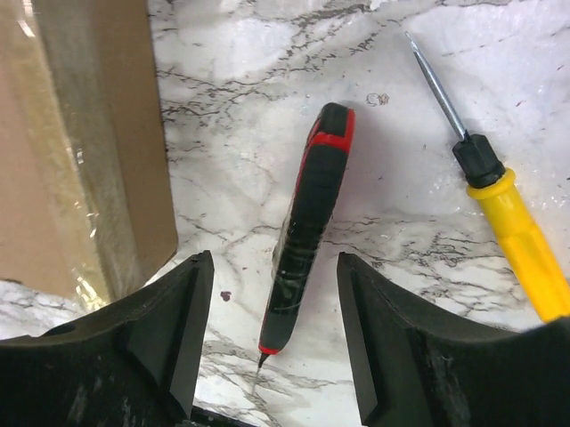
The depth of the knife located at [307, 223] is 0.144 meters.
The camera sees point [443, 44] at a depth of 0.136 meters.
The distance between the lens and point [305, 402] is 0.262 meters.
Point [231, 104] has a depth from the camera of 0.173 meters.
Checking point [395, 351] against point [46, 278], the one with less depth is point [395, 351].
The distance from the camera to point [20, 250] comes out to 0.177 meters.
